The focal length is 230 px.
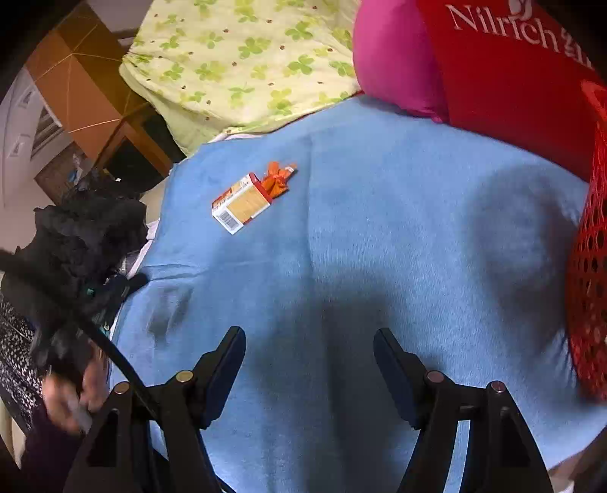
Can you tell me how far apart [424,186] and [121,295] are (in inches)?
12.50

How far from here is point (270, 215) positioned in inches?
12.32

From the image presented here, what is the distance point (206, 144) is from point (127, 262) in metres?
0.479

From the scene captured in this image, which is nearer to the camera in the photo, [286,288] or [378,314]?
[378,314]

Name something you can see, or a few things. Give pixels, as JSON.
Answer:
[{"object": "red mesh basket", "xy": [590, 266]}]

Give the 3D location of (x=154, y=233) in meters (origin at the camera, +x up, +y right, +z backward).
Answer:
(0.111, -0.495, -0.635)

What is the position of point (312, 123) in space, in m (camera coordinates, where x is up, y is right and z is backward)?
(0.360, 0.014, -0.504)

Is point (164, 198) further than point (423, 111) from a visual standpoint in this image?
Yes

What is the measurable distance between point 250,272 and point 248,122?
2.285 feet

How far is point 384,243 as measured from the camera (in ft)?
0.649

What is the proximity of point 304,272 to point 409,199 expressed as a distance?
0.424 ft

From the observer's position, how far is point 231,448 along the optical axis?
15.2cm

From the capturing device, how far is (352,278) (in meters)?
0.193

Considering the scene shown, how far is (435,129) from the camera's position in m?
0.261

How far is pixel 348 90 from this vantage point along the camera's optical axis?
601 millimetres

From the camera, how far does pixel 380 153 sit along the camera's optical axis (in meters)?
0.277

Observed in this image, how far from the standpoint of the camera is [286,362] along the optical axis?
178 millimetres

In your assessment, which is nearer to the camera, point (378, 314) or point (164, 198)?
point (378, 314)
